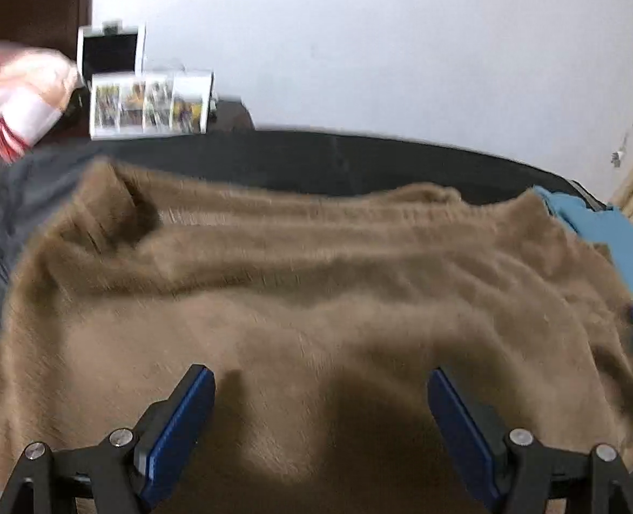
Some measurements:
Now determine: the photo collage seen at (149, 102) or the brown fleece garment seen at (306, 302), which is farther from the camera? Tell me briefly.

I'd go with the photo collage.

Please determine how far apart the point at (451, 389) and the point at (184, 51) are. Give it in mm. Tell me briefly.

It's about 990 millimetres.

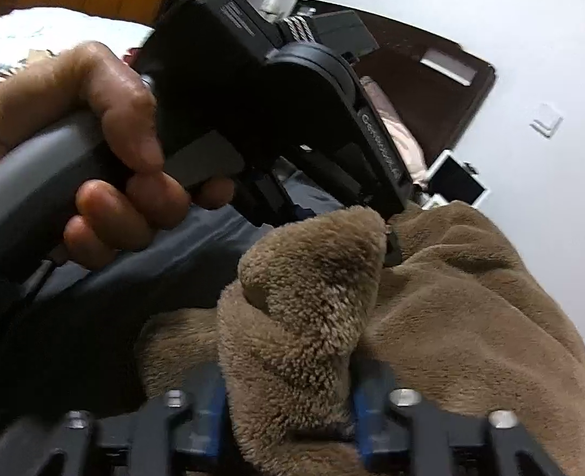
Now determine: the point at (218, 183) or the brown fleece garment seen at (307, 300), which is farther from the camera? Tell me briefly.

I'd go with the point at (218, 183).

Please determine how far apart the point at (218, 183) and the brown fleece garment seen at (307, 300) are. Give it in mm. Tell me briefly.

It's about 76 millimetres.

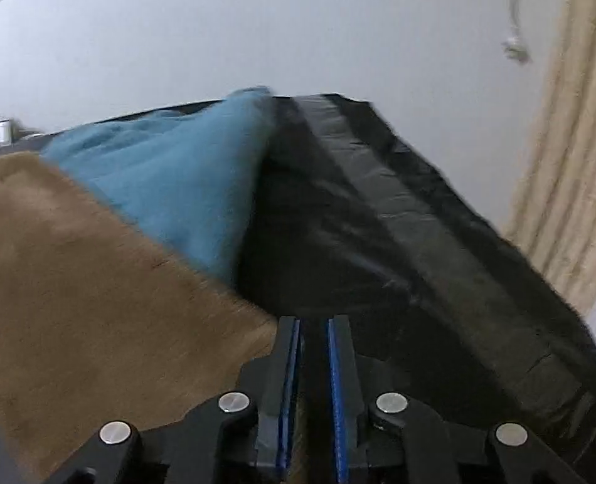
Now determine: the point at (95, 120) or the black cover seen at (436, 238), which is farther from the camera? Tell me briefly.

I'd go with the point at (95, 120).

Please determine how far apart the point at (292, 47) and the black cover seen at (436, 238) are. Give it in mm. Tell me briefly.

It's about 756 millimetres.

